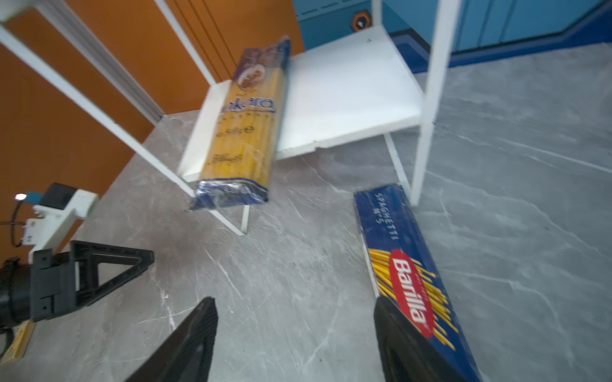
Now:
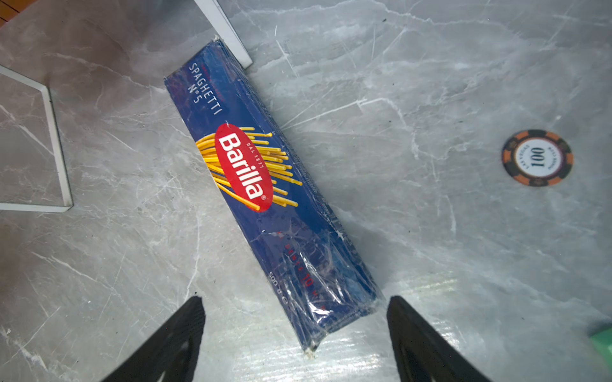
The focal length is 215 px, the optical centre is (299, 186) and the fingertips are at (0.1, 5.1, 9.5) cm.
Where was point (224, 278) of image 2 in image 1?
[349, 363]
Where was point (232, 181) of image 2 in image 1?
[399, 297]
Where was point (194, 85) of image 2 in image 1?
[378, 209]
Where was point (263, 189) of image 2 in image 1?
[426, 319]
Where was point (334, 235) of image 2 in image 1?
out of view
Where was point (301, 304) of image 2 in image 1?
out of view
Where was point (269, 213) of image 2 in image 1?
[430, 343]
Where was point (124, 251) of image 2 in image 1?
[271, 289]
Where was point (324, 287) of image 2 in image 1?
out of view
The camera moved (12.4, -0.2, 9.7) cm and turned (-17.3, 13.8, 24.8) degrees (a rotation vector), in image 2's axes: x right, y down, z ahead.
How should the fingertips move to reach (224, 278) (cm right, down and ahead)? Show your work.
Match in image 1: (349, 363)
Lens distortion: small
Corrected for the turn = (349, 363) rotated by (17.3, -13.8, -24.8) degrees = (337, 251)
Parallax in x = 337 - 224 = 113 px
Pixels from centre = 337 - 299 = 38 px
Depth = (focal length * move right - pixels from centre * move ahead) / parallax = (215 * 12.4 - 38 * 9.7) / 113 = (2666 - 368.6) / 113 = 2297.4 / 113 = 20.3 cm
Right of the camera: about -7.2 cm
Down from the camera: about 8.1 cm
Offset = (right, down, depth) - fingertips = (-7.2, 8.1, 20.3) - (0.1, 5.1, 9.5) = (-7.3, 3.0, 10.8) cm
If I closed now, would that point be between the fingertips? no
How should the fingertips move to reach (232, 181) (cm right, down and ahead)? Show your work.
Match in image 1: (399, 297)
Lens distortion: small
Corrected for the turn = (399, 297) rotated by (17.3, -13.8, -24.8) degrees = (356, 187)
Parallax in x = 356 - 232 = 124 px
Pixels from centre = 356 - 299 = 57 px
Depth = (focal length * move right - pixels from centre * move ahead) / parallax = (215 * 12.4 - 57 * 9.7) / 124 = (2666 - 552.9) / 124 = 2113.1 / 124 = 17.0 cm
Right of the camera = (x - centre x) * depth / focal length = (232 - 299) * 17.0 / 215 = -5.3 cm
Down from the camera = (y - centre y) * depth / focal length = (181 - 186) * 17.0 / 215 = -0.4 cm
Offset = (right, down, depth) - fingertips = (-5.3, -0.4, 17.0) - (0.1, 5.1, 9.5) = (-5.4, -5.5, 7.5) cm
If I closed now, would that point be between the fingertips? no
